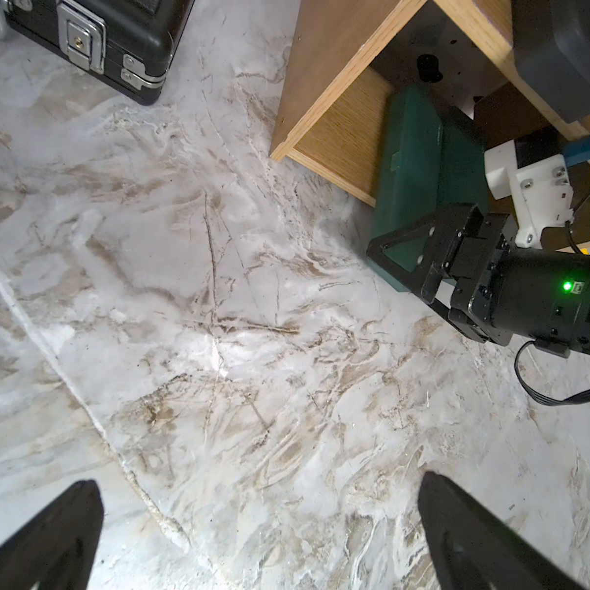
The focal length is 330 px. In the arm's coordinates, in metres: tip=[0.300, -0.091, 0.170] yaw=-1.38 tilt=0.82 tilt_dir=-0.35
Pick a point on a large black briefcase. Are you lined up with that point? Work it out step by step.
Large black briefcase: at (101, 30)
Spot straight below the gripper: (152, 428)
Error right in the image: about -0.056 m
Error up in the image: about 0.231 m
Image right, in the arm's axes = (cos(yaw), sin(yaw)) = (cos(-1.38), sin(-1.38)) = (0.190, -0.982)
Image up, in the arm's axes = (-sin(yaw), cos(yaw)) = (0.982, 0.190)
Move = error right * image right + error up * image up = -0.056 * (0.190, -0.982) + 0.231 * (0.982, 0.190) = (0.216, 0.099) m
New position = tip + move = (0.300, -0.091) + (0.216, 0.099) = (0.516, 0.008) m
Distance to move = sqrt(0.216^2 + 0.099^2) = 0.238 m
Lined up (within 0.02 m)? 0.238 >= 0.02, so no
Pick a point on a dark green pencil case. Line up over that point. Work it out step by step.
Dark green pencil case: at (413, 168)
Spot straight below the gripper: (152, 428)
Error right in the image: about 0.219 m
Error up in the image: about 0.218 m
Image right, in the arm's axes = (cos(yaw), sin(yaw)) = (cos(-1.38), sin(-1.38)) = (0.190, -0.982)
Image up, in the arm's axes = (-sin(yaw), cos(yaw)) = (0.982, 0.190)
Move = error right * image right + error up * image up = 0.219 * (0.190, -0.982) + 0.218 * (0.982, 0.190) = (0.256, -0.174) m
New position = tip + move = (0.300, -0.091) + (0.256, -0.174) = (0.556, -0.265) m
Distance to move = sqrt(0.256^2 + (-0.174)^2) = 0.310 m
Lined up before the move (within 0.02 m)? 0.310 >= 0.02, so no
